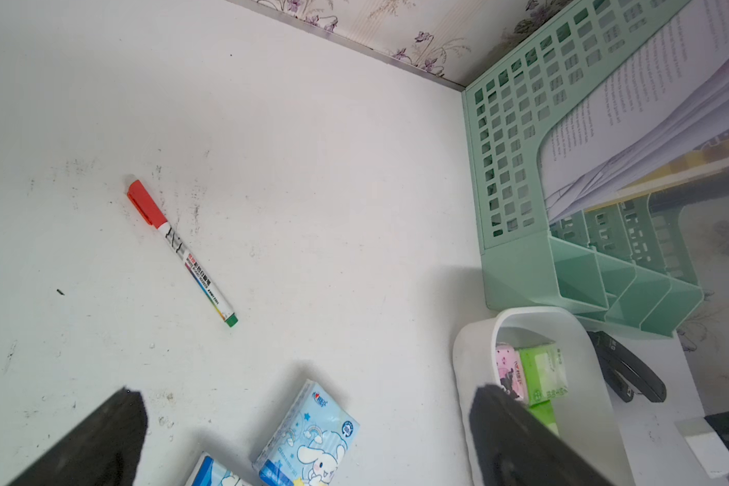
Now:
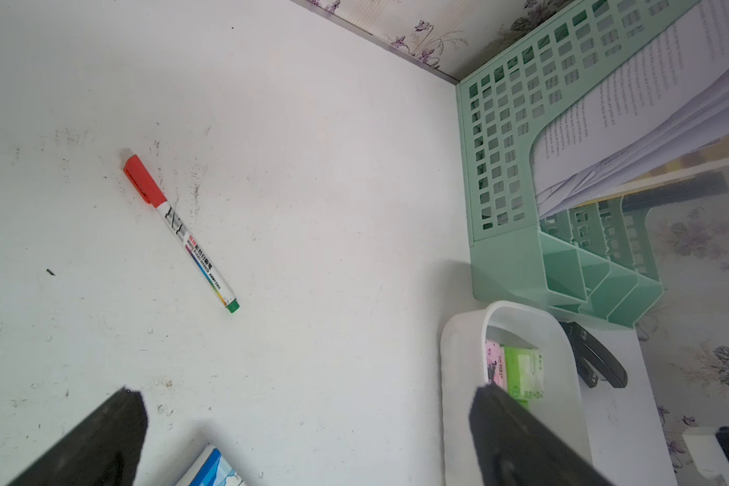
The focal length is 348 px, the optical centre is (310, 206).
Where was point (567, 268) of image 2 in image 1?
[584, 274]
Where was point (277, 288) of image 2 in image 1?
[277, 302]
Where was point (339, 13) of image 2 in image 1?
[338, 31]
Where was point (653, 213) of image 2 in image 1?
[688, 212]
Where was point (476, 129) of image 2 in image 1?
[484, 135]
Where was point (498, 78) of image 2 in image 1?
[503, 82]
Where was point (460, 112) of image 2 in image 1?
[466, 119]
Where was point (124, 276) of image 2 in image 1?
[128, 294]
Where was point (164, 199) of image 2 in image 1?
[165, 220]
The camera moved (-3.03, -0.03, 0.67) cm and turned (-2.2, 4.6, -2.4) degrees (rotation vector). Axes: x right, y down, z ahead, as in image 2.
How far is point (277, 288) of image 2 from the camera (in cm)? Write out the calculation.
In image 1: (277, 302)
Lens distortion: small
With the camera's turn undone = (277, 302) rotated by (2.2, -4.6, 2.4) degrees = (245, 287)
Disparity in x = 245 - 277 = -32 px
Pixels from centre = 245 - 310 = -65 px
Depth = (focal length · move right - pixels from centre · move ahead) / disparity = (348 · (-3.03) - (-65) · 0.67) / (-32) = (-1054.44 - (-43.55)) / (-32) = -1010.89 / (-32) = 31.6 cm
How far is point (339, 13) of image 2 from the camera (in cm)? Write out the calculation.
In image 1: (338, 31)
Lens distortion: small, but non-square pixels can throw off triangulation
Estimated depth ≈ 49.3 cm
